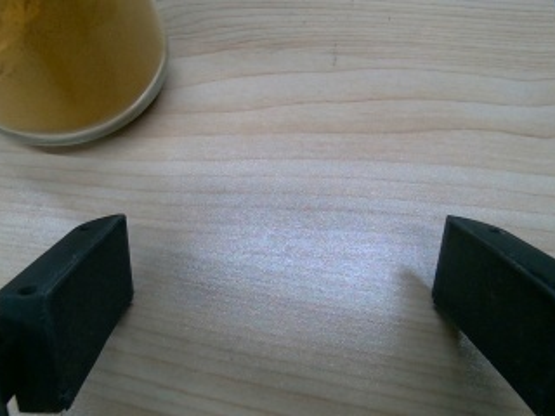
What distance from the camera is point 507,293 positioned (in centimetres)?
4.5

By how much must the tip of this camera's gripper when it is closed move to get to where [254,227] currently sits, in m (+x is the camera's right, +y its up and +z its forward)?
(-0.005, 0.003, -0.045)

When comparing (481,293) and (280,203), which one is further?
(280,203)

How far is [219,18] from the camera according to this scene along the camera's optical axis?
98 millimetres

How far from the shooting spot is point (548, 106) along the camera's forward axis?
0.283 ft

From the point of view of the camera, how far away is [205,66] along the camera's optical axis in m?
0.088

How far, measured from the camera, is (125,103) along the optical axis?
7.2 centimetres

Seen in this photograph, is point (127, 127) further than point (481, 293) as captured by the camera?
Yes

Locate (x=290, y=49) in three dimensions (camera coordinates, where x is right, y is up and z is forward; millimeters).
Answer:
(3, 39, 92)

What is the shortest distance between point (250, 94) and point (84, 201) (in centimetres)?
4.2

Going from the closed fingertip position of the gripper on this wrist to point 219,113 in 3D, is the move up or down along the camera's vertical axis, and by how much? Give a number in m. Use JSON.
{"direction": "up", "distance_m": 0.027}

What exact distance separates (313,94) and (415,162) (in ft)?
0.087

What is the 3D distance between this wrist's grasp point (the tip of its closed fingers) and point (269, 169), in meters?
0.041

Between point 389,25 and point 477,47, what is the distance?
0.022 meters

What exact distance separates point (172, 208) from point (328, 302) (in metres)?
0.032

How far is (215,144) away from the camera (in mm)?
77

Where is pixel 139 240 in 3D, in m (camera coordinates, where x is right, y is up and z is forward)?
(-0.025, -0.006, 0.066)

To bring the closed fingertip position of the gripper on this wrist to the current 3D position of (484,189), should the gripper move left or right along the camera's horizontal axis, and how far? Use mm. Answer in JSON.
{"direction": "right", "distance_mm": 39}

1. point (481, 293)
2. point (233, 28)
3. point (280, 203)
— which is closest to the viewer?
point (481, 293)

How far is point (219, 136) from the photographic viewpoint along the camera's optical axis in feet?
0.255

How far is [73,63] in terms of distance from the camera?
61 mm

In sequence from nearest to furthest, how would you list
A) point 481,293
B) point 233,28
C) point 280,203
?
point 481,293, point 280,203, point 233,28

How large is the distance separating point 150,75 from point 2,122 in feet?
0.095

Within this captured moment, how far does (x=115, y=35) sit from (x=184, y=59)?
2.6cm

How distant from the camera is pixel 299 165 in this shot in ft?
0.246

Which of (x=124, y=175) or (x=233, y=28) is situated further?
(x=233, y=28)

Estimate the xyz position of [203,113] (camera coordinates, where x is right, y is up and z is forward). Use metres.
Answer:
(-0.016, 0.020, 0.081)
